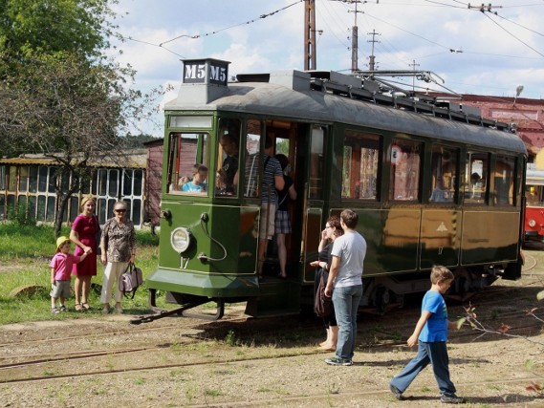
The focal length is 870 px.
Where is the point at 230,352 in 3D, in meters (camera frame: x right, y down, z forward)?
(-0.47, 1.71, 9.97)

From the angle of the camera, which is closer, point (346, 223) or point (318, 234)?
point (346, 223)

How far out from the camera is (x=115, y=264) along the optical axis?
12.0 m

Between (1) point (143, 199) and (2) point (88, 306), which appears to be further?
(1) point (143, 199)

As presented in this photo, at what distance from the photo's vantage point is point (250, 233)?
1036cm

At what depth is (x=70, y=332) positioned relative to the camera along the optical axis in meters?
10.8

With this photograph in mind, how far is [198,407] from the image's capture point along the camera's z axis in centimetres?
729

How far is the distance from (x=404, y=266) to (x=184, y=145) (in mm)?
4171

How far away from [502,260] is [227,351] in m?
8.06

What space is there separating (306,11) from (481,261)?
1274 centimetres

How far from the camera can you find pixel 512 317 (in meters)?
14.1

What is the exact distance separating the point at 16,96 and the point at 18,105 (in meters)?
1.16

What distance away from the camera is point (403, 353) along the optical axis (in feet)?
34.2

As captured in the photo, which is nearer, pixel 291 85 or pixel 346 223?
pixel 346 223

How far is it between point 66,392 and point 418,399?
3210mm

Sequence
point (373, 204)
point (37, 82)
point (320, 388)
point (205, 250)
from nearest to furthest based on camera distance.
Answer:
point (320, 388)
point (205, 250)
point (373, 204)
point (37, 82)

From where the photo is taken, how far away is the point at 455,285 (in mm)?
15380

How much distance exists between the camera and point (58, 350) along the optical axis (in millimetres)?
9686

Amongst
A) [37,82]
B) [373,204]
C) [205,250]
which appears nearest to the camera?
[205,250]

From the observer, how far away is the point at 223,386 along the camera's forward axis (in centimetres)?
810

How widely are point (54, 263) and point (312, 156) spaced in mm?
3910

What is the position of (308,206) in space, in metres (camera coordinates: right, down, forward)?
(0.46, 0.04, 10.90)

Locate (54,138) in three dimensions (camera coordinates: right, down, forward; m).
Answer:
(-6.11, -1.86, 24.32)
